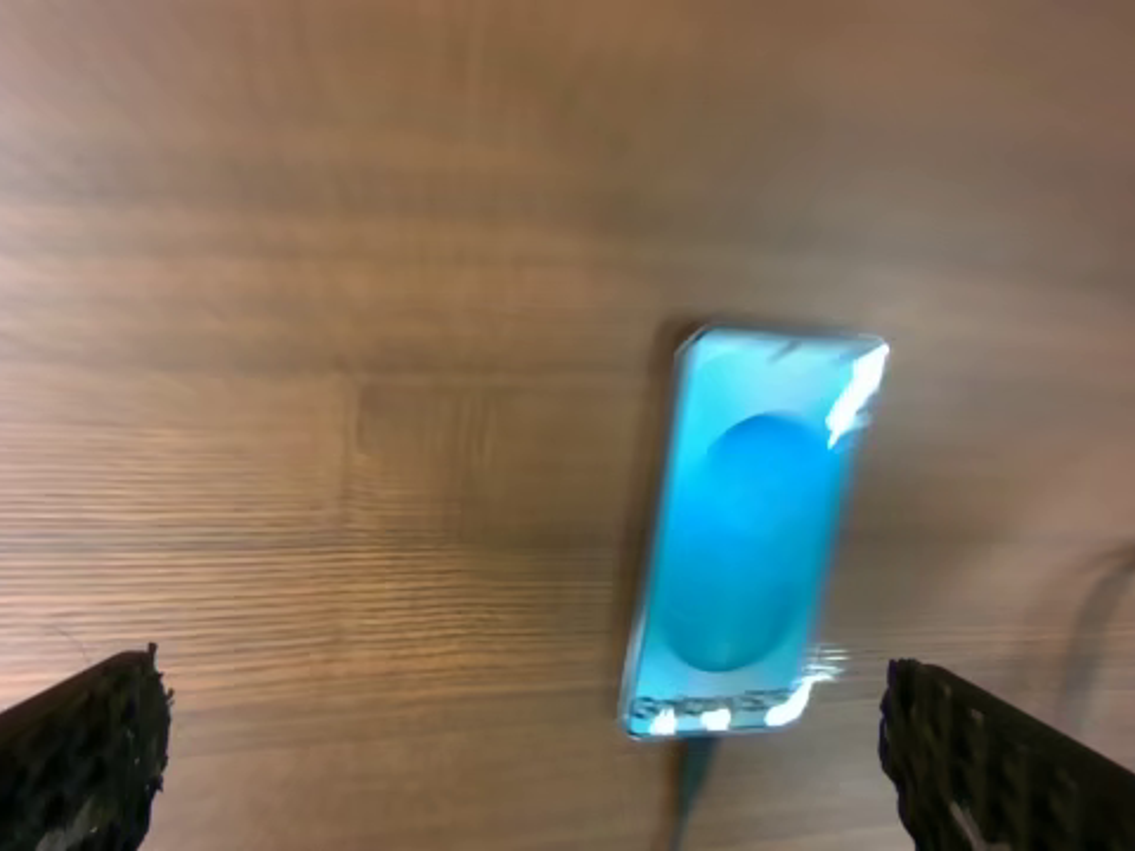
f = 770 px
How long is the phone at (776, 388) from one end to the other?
14.7 cm
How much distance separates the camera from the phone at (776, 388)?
25.0 cm
